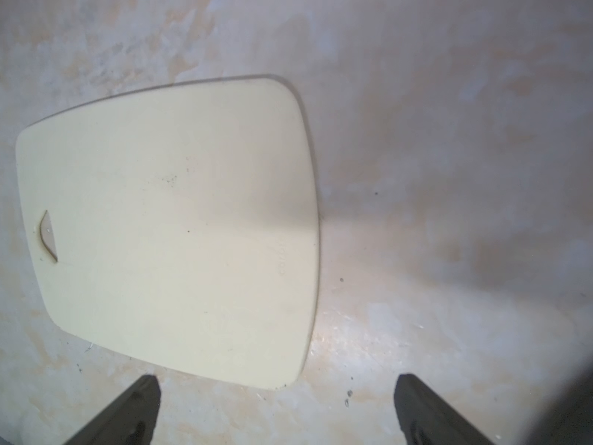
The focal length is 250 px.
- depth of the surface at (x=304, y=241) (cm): 14.5
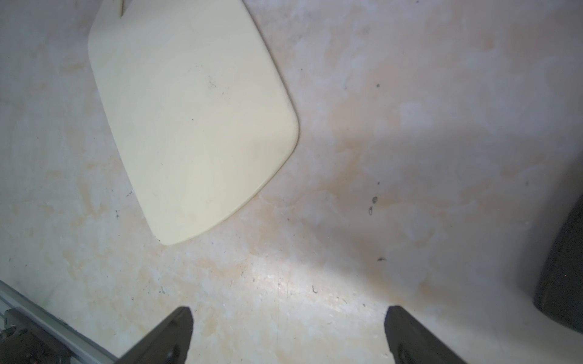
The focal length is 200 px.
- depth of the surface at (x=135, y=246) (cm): 21.8
